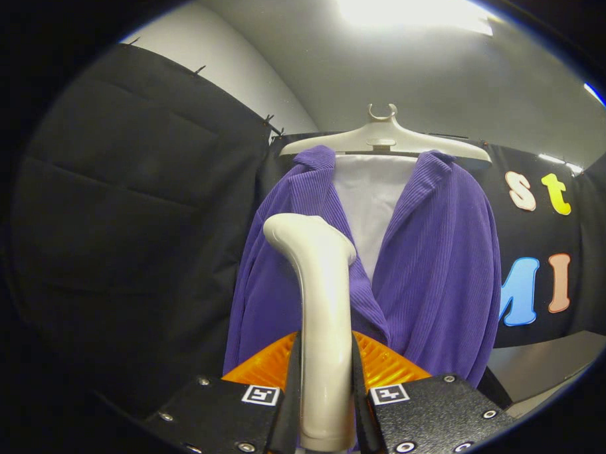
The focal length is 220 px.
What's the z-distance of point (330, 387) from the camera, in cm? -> 8.3 centimetres.
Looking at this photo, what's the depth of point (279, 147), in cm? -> 113.9 centimetres.
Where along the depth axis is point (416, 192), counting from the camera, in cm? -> 22.4 centimetres.
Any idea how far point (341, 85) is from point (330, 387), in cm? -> 283.1 centimetres.
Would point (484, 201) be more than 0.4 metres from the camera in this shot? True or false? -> False.
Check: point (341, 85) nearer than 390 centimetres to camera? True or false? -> True.
